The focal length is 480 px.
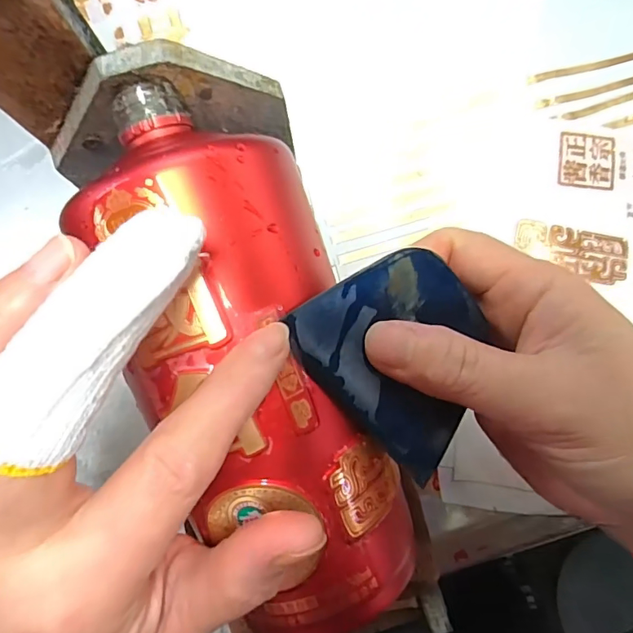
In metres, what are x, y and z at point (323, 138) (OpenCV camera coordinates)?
(0.005, -0.116, 0.313)

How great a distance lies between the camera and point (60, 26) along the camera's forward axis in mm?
147

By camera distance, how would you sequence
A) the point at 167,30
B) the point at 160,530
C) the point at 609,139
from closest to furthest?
1. the point at 160,530
2. the point at 609,139
3. the point at 167,30

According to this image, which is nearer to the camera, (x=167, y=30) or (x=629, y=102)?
(x=629, y=102)

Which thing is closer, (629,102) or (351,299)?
(351,299)

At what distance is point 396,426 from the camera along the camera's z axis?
6.41 inches

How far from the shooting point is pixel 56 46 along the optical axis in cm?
15.4

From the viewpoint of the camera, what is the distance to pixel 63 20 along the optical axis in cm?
14.6

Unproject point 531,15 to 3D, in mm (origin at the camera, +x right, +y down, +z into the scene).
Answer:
(131, -183, 292)

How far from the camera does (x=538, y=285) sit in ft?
0.53

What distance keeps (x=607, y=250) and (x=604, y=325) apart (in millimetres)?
135

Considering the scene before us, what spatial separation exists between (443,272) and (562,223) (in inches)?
5.61

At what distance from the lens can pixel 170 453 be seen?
116mm

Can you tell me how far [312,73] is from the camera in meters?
0.32

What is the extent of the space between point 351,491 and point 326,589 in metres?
0.03

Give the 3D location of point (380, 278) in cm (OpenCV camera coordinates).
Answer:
(2.0, -1.2, 15.4)

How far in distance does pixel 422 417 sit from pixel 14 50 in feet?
0.58

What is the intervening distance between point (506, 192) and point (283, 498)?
0.22 metres

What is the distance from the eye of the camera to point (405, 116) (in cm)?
31.2

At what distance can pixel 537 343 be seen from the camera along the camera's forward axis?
15.9 centimetres

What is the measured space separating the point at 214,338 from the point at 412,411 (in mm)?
72

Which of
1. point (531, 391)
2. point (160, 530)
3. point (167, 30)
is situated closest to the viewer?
point (160, 530)

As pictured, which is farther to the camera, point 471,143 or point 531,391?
point 471,143
